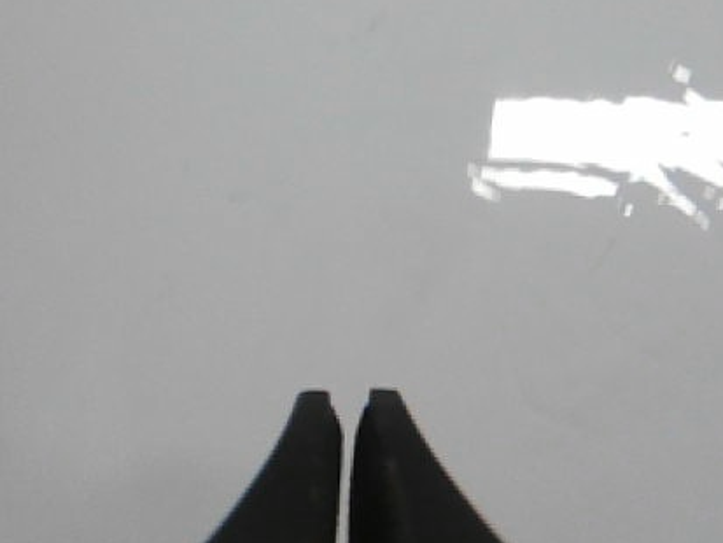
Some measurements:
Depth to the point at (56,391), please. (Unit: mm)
249 mm
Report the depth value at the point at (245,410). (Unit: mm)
246 mm
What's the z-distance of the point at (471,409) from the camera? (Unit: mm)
243 mm
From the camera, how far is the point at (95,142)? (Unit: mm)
274 mm
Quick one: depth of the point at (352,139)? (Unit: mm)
271 mm
